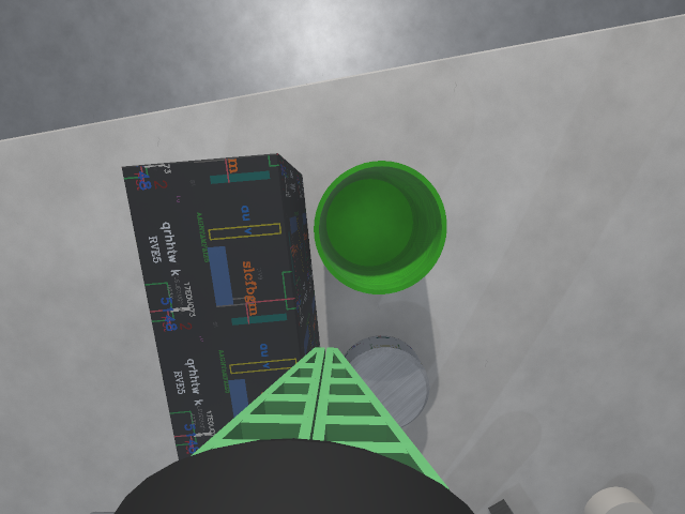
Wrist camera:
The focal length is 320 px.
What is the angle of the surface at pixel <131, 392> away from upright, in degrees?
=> 90
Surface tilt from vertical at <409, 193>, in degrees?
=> 6
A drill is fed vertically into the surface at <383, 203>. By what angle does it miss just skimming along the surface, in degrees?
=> 90
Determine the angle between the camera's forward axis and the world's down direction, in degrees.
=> 10
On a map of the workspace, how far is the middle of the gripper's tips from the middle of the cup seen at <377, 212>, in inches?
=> 2.4
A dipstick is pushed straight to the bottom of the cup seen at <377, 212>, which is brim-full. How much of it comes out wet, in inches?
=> 2.8
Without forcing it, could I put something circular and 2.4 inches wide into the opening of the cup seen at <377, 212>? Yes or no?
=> yes
